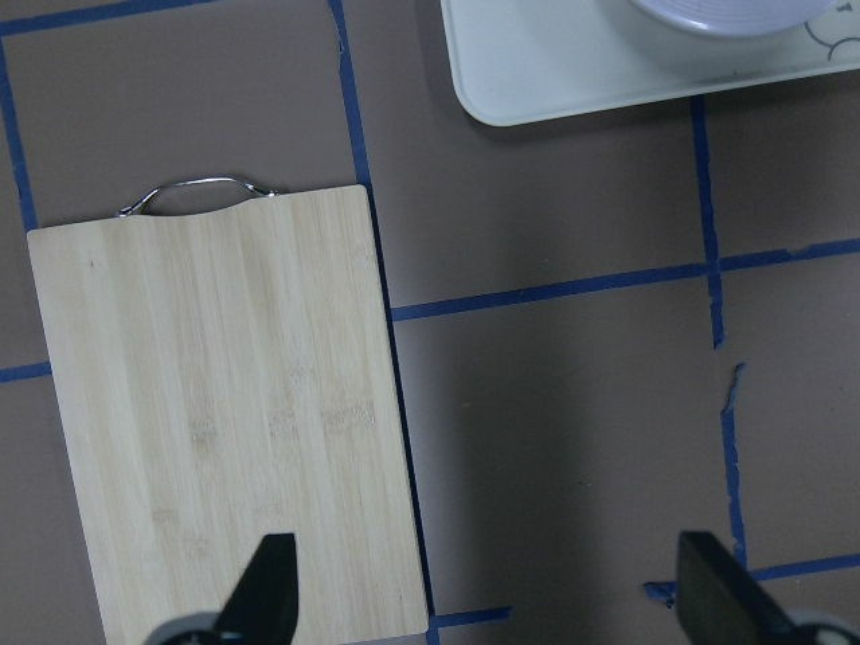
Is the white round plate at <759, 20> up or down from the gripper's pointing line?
Up.
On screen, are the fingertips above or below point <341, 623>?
Above.
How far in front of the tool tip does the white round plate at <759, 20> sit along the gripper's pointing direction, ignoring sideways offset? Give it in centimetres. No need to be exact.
28 cm.
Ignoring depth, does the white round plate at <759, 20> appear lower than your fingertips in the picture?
No.
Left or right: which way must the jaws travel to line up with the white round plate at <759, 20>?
Right.
